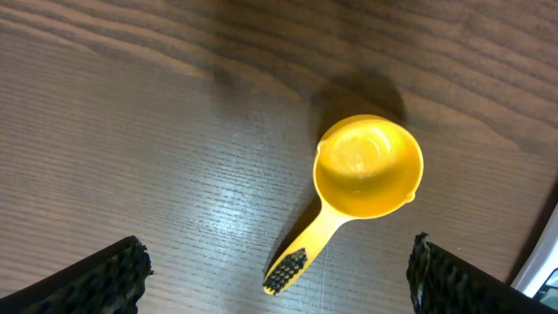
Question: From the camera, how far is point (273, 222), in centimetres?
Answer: Approx. 20.8 cm

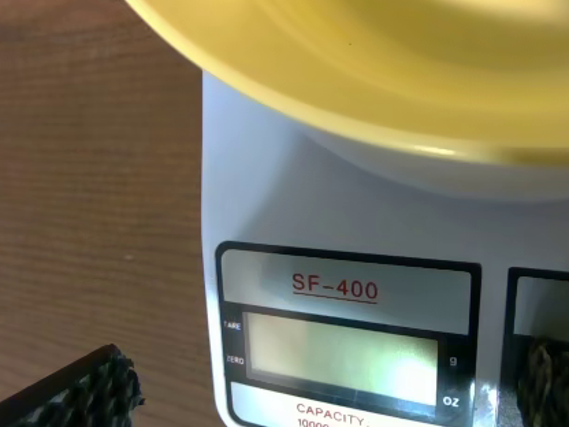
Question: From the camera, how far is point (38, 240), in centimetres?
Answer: Approx. 18.6 cm

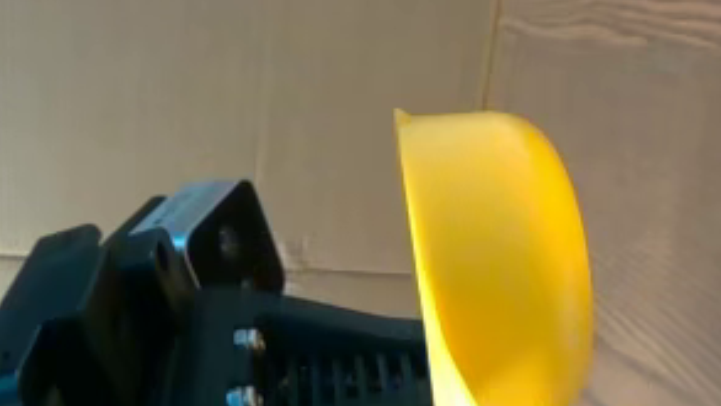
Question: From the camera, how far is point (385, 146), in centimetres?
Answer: Approx. 80.6 cm

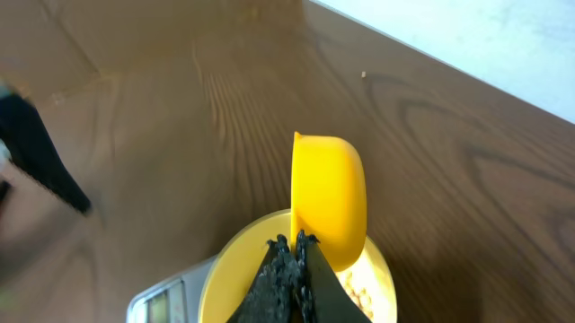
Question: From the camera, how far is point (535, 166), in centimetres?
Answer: Approx. 28.0 cm

